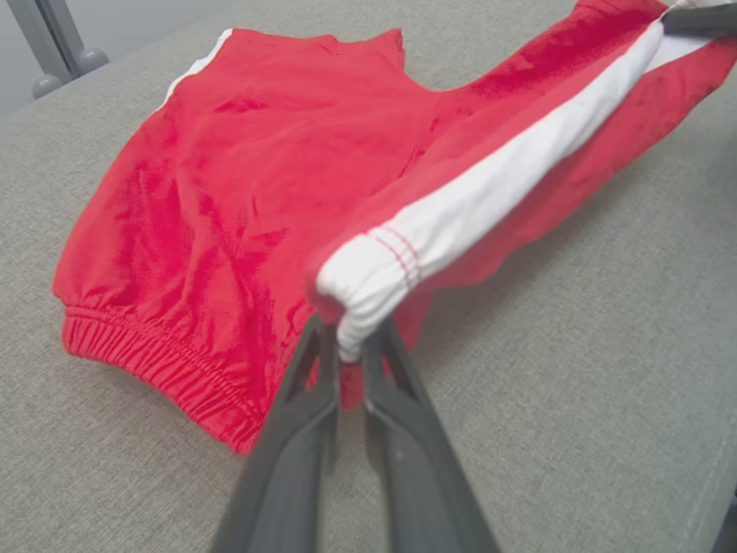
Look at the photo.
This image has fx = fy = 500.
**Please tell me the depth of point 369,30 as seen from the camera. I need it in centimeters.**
41.9 cm

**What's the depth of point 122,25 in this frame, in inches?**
25.8 in

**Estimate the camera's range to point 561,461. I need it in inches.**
8.1 in

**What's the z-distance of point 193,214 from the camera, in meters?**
0.230 m

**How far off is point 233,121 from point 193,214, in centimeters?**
7.9 cm

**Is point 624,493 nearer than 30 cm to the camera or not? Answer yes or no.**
yes

